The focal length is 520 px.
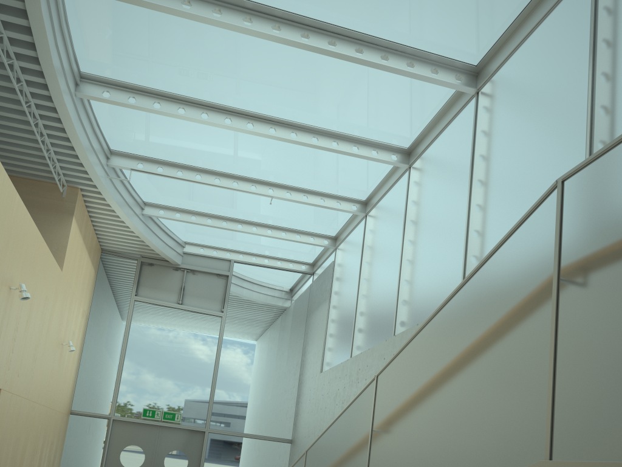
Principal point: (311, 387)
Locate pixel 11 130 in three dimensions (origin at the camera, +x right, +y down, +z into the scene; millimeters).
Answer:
(-3939, -3390, 6795)

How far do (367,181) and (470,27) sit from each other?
10.7 feet

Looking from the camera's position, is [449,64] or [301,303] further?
[301,303]

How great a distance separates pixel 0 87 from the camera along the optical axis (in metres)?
5.99

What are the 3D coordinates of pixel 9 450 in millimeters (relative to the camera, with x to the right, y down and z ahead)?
(-3981, 827, 6813)

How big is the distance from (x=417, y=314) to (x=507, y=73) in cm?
268

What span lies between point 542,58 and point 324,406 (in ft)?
20.5

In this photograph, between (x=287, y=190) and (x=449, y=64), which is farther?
(x=287, y=190)

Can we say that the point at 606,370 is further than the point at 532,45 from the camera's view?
No

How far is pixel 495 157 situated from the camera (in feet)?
17.4

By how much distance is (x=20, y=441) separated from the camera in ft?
23.9

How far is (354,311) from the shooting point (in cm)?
896

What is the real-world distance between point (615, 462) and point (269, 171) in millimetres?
7955

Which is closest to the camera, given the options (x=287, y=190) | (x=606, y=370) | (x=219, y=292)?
(x=606, y=370)

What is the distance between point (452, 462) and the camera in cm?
225

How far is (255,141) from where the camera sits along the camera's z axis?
751 cm

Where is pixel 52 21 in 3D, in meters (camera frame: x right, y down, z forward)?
(-2.56, -3.63, 5.12)

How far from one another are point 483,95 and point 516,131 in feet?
3.43

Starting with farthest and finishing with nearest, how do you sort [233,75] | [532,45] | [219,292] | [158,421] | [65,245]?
1. [219,292]
2. [158,421]
3. [65,245]
4. [233,75]
5. [532,45]

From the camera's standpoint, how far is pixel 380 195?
27.9 ft

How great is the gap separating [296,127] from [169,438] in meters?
6.78

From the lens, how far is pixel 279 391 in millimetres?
11844

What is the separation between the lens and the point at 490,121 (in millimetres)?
5507
